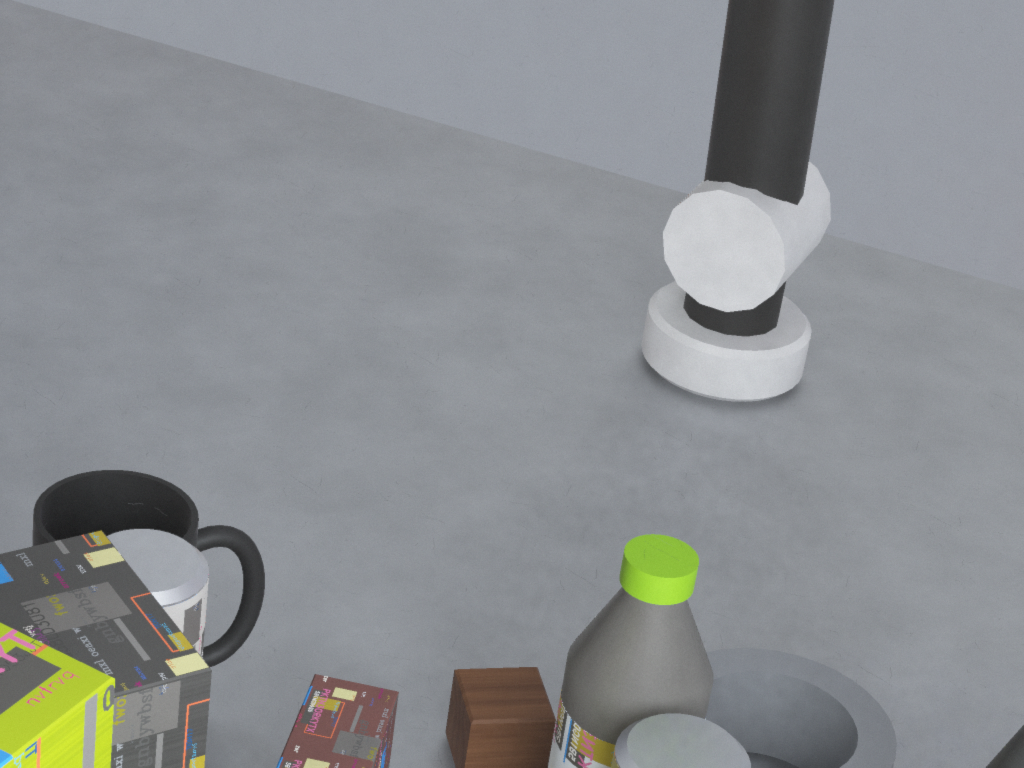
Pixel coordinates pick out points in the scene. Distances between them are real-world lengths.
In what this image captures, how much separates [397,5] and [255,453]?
2.738m

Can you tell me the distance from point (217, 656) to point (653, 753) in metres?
0.267

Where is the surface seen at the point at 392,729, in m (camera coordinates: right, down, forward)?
(-0.054, 0.155, 1.087)

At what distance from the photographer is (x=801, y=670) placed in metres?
1.129

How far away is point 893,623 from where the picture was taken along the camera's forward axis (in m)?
1.256

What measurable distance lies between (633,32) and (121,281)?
8.627ft

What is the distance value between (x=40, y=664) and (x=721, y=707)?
0.432m

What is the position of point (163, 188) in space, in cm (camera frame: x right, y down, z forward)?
(-22.7, -12.7, 157.7)

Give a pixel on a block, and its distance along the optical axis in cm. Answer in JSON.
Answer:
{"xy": [499, 718], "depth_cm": 108.3}

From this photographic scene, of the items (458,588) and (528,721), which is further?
(458,588)

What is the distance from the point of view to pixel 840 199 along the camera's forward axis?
3.546 meters

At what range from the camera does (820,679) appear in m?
1.125

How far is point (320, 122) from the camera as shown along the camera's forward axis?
5.558 ft

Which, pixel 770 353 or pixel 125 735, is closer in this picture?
pixel 125 735

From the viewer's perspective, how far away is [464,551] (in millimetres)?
1263

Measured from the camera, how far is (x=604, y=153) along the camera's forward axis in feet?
11.745

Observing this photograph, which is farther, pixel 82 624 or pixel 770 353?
pixel 770 353

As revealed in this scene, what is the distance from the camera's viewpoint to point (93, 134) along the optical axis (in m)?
1.632
